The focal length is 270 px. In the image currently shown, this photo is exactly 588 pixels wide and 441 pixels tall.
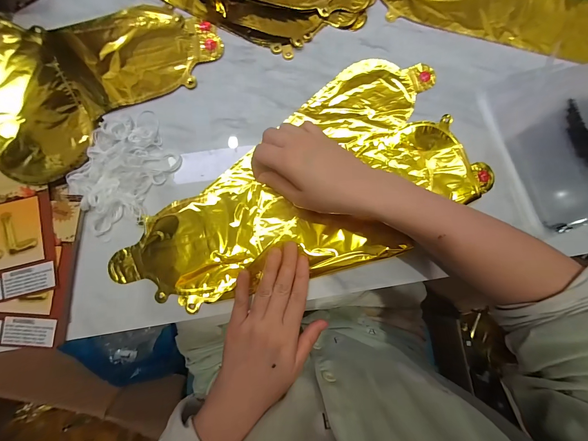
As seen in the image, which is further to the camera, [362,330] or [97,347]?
[97,347]

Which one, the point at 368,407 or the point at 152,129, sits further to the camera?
the point at 152,129

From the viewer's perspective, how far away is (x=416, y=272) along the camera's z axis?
0.321 m

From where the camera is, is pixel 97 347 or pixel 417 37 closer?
pixel 417 37

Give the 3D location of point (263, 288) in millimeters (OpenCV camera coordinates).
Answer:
(-33, 75, 295)

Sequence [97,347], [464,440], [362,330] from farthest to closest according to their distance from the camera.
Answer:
[97,347] > [362,330] > [464,440]

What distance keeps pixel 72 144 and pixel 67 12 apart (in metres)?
0.188

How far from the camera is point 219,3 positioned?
1.135 feet

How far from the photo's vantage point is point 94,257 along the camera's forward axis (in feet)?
1.021

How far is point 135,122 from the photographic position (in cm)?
33.3

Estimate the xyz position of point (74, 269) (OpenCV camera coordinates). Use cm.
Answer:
(-25.0, 5.6, 30.8)

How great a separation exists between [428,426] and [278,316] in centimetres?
16.0

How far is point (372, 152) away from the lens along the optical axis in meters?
0.335

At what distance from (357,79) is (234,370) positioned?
37.5 cm

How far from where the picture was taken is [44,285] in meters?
0.294

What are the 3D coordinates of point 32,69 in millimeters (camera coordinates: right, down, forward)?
(-329, -191, 339)

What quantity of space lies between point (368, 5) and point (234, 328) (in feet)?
1.476

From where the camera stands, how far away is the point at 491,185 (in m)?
0.336

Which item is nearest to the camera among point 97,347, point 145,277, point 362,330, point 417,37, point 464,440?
point 464,440

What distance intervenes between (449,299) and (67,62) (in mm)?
789

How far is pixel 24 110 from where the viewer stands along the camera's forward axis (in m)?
0.327

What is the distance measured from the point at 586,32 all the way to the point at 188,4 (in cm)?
54.8

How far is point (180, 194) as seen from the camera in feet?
1.067
